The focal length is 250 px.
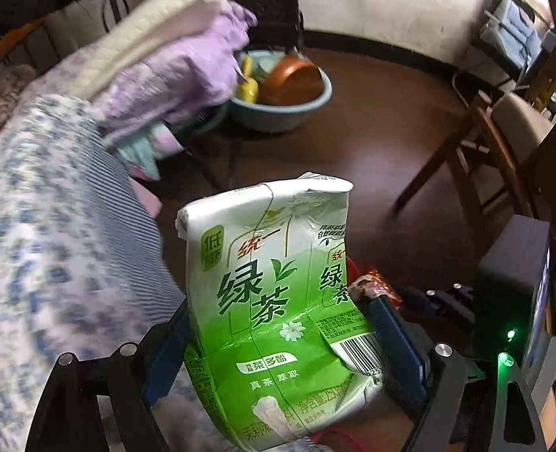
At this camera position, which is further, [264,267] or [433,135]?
[433,135]

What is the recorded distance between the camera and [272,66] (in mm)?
655

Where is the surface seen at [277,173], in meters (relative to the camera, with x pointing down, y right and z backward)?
(-0.158, -0.002, -0.725)

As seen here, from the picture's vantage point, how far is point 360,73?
99.9 cm

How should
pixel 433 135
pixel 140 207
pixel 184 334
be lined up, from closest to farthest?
1. pixel 184 334
2. pixel 140 207
3. pixel 433 135

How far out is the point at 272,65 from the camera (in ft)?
2.159

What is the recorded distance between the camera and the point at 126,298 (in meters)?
0.198

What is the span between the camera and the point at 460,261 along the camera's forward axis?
24.44 inches

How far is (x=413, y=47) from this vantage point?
0.971 metres

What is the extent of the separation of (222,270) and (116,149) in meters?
0.444

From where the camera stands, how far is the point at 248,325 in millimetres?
97

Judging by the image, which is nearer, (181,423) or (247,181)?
(181,423)

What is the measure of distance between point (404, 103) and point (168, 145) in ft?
3.351

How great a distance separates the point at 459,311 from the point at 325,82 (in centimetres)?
80.0

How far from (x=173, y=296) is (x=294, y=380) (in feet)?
1.043

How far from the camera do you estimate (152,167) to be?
433mm

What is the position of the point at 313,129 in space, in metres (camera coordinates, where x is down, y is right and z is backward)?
(-0.335, 0.120, -0.805)

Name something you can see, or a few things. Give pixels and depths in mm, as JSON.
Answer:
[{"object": "packet", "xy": [370, 286], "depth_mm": 188}, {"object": "crumpled green-and-white tea carton", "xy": [274, 310], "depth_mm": 101}]
